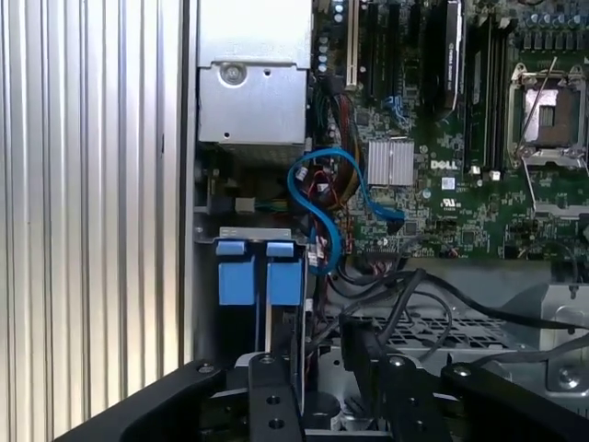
The silver labelled power-supply box near [252, 101] is how far from the camera?
[a] 96.0 cm [b] 21.1 cm [c] 204.7 cm [d] 45.0 cm
Answer:
b
Depth to the motherboard near [460, 139], please.
[a] 57.7 cm [b] 35.7 cm [c] 93.4 cm
Answer:
b
How far is the spot at [262, 300] away from the motherboard near [460, 139]?
[a] 25.9 cm [b] 127.7 cm [c] 44.1 cm [d] 75.0 cm
Answer:
a
What is the depth value of the spot at [253, 34]?
[a] 33.4 cm [b] 8.1 cm [c] 20.8 cm [d] 13.0 cm
Answer:
c
